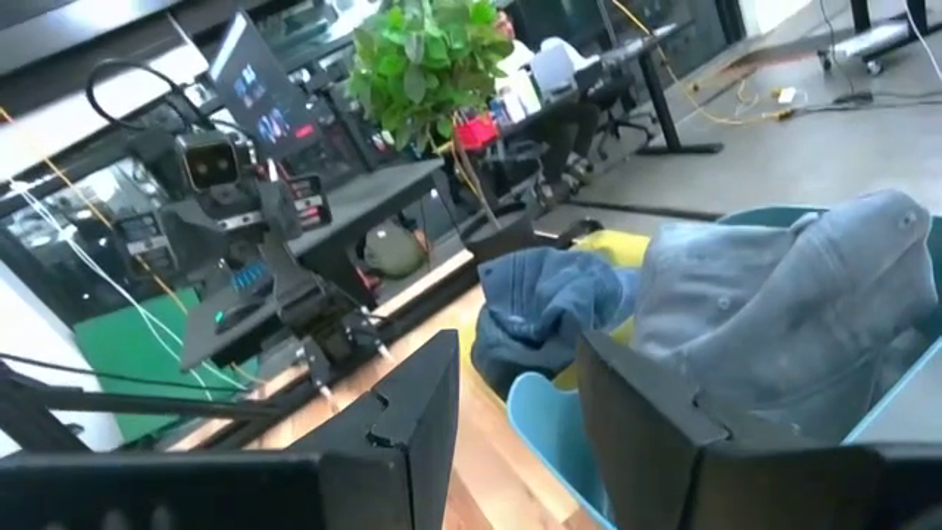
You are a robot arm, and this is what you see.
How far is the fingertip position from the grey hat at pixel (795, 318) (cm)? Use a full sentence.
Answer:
Right now, the grey hat at pixel (795, 318) is 20.5 centimetres from the gripper tips.
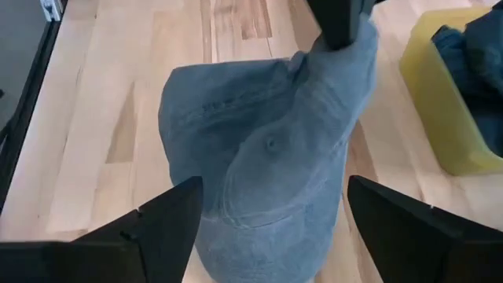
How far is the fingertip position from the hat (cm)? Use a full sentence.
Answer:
Right now, the hat is 1.9 centimetres from the gripper tips.
